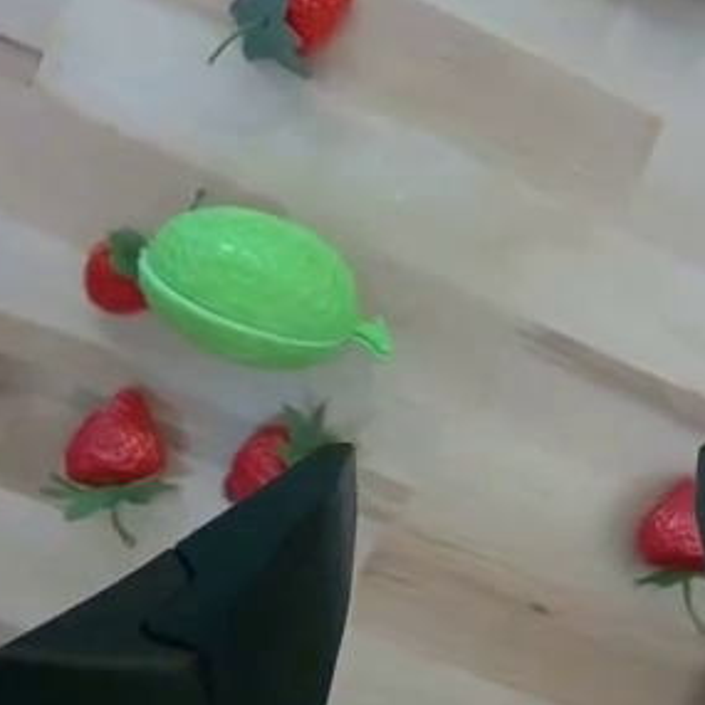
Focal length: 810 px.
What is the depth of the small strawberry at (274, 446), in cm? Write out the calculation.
Actual size ~ 4.0 cm
Edges: (226, 479), (323, 414)
Size in the image = sqrt((323 - 226)**2 + (479 - 414)**2) = 117 px
Depth = focal length * actual size / size in the image = 810 * 4.0 / 117 = 27.7 cm
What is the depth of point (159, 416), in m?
0.287
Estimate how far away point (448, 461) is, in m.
0.300
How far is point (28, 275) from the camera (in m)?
0.280
